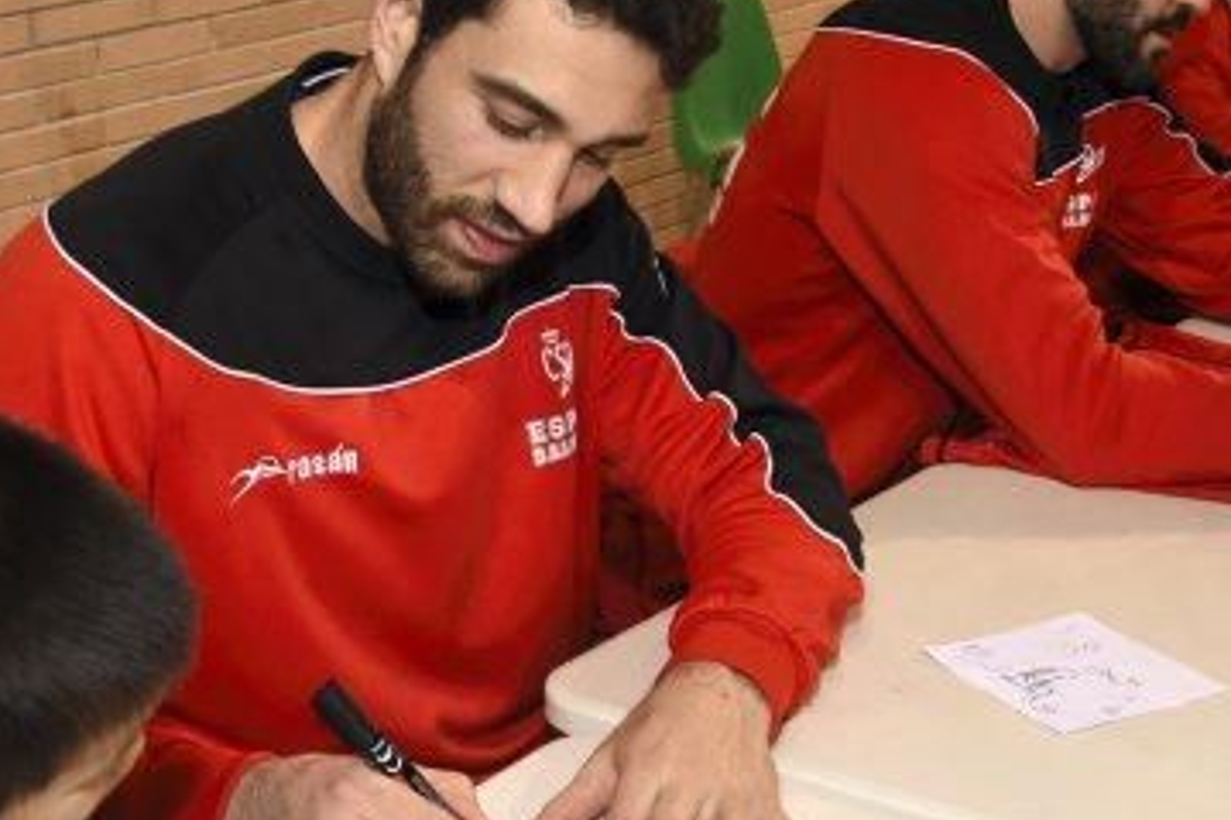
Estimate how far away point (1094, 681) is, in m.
1.605
